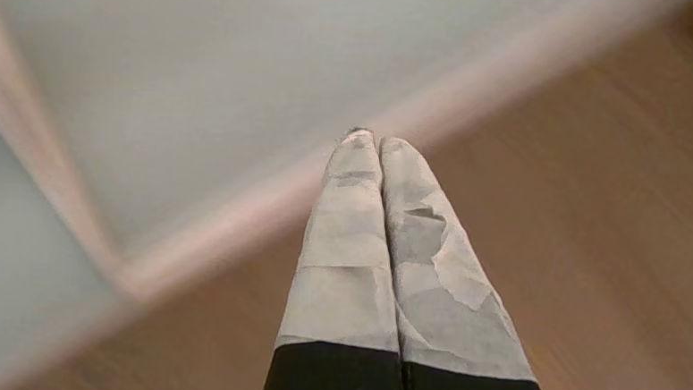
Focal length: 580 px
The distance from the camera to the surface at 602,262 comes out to 29.4 in.
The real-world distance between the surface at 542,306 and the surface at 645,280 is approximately 5.5 in.
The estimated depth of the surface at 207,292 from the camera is 35.2 in.
